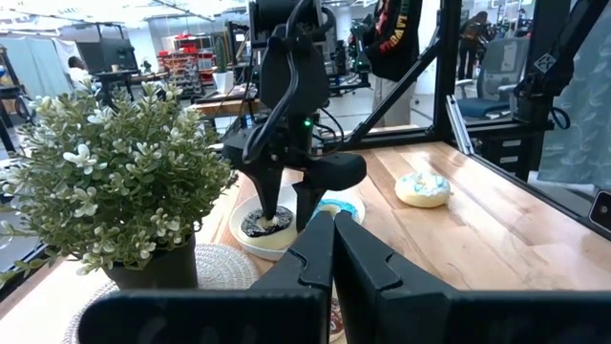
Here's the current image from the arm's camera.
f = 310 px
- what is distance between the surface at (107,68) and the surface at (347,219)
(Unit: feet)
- 14.2 feet.
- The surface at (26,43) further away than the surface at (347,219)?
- Yes.
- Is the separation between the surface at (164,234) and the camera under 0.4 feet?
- No.
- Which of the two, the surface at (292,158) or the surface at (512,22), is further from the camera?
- The surface at (512,22).
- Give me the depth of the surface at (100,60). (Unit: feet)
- 11.4 feet.
